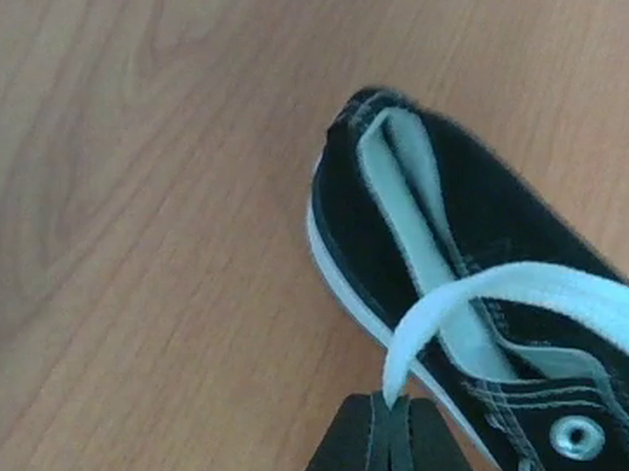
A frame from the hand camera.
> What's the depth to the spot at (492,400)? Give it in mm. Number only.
155
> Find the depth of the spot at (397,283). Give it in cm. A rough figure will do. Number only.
18
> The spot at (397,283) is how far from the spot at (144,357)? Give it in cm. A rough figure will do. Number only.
8
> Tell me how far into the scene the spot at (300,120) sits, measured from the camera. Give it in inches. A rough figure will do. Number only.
9
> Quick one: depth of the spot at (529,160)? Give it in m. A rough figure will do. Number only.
0.23
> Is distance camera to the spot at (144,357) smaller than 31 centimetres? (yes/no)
Yes.
